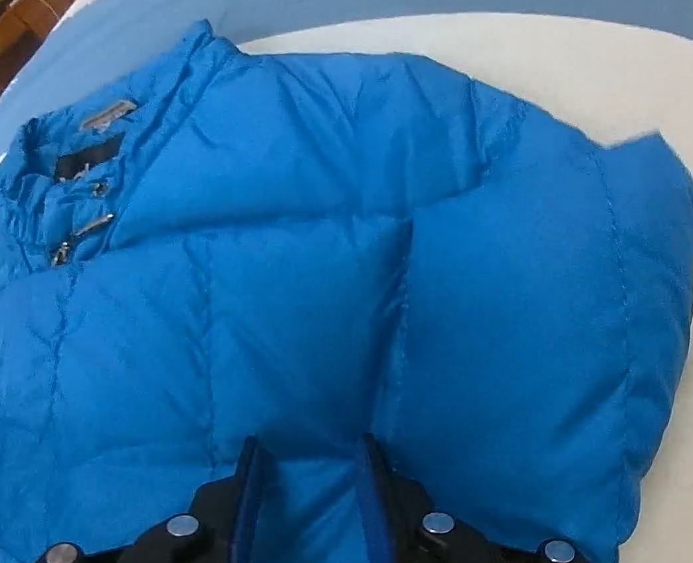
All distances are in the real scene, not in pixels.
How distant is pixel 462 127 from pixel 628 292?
0.078 m

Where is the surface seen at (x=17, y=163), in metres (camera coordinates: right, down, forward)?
(-0.206, -0.086, 0.193)

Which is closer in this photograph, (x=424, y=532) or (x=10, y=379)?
(x=424, y=532)

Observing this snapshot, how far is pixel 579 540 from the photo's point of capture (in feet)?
0.250

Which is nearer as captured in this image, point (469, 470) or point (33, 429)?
point (469, 470)

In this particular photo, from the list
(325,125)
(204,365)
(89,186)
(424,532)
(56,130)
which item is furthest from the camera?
(56,130)

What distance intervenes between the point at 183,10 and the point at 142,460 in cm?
31.8

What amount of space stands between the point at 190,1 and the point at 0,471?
1.138ft

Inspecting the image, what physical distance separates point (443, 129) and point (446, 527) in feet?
0.399

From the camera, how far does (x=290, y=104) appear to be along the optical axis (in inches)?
6.11

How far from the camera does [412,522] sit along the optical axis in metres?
0.074

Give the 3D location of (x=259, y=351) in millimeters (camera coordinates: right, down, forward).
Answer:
(-25, 20, 113)

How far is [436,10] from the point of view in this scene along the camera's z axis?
18.6cm

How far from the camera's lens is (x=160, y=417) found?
11.1cm

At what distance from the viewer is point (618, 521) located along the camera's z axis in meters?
0.076

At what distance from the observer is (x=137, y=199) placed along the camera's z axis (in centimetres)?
16.2

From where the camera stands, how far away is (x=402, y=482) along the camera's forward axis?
88 mm

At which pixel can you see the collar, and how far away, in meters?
[70, 157], 0.200 meters
